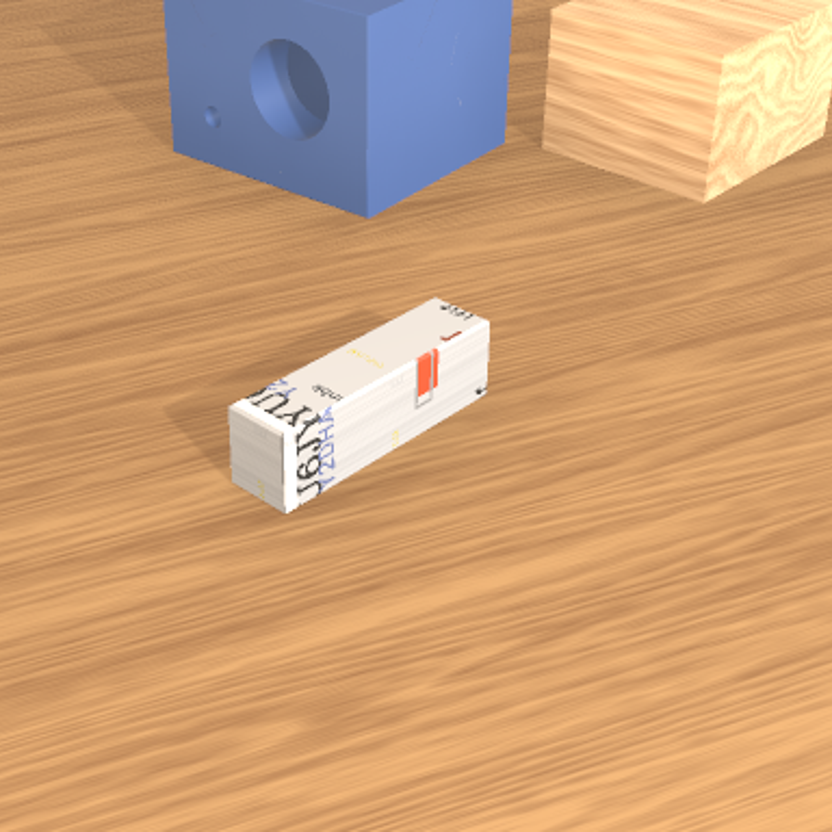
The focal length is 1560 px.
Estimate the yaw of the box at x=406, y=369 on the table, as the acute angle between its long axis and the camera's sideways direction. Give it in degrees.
48 deg

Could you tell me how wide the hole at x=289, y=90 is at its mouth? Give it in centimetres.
3.3 cm

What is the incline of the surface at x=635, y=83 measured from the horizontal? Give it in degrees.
90 deg

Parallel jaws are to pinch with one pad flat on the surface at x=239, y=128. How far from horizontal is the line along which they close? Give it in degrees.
0 deg

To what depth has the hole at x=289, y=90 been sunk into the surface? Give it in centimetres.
1.8 cm

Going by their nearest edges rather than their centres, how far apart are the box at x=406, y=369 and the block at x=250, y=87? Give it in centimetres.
9.4 cm

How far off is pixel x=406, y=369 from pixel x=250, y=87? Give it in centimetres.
16.5 cm

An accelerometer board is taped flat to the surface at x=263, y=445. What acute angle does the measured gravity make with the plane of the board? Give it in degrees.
0 deg

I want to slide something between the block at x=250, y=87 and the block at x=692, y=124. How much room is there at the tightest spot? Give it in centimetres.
1.3 cm

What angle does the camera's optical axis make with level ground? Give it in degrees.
33 deg

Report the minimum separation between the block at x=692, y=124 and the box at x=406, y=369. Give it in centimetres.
13.7 cm

